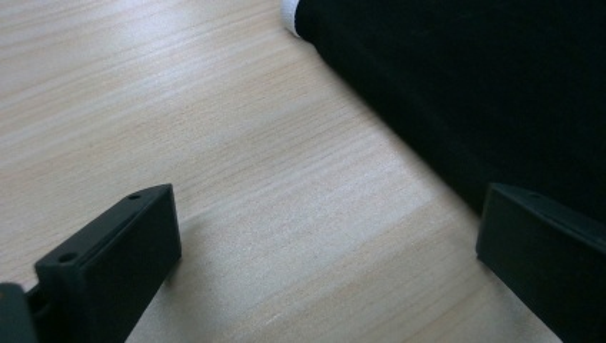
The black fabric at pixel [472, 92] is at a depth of 11.7 cm.
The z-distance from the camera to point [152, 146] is 11.6 cm.
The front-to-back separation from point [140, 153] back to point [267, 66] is 2.1 cm.
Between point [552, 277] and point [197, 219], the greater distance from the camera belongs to point [197, 219].
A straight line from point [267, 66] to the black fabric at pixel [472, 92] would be 8.3 cm long.
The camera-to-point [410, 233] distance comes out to 10.2 cm.
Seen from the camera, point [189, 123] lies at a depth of 12.1 cm.
